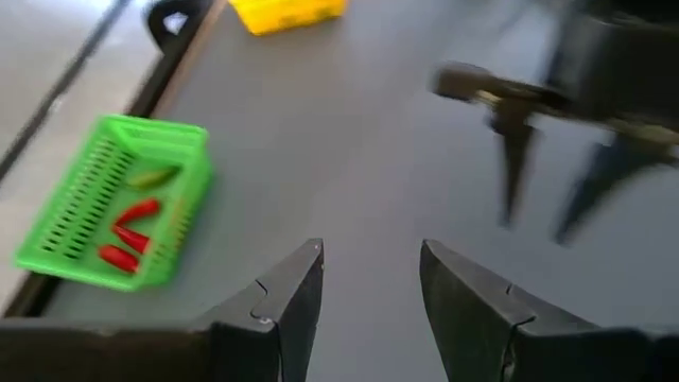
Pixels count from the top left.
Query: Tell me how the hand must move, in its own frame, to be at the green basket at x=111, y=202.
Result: left: 0.250 m, down: 0.073 m, forward: 0.232 m
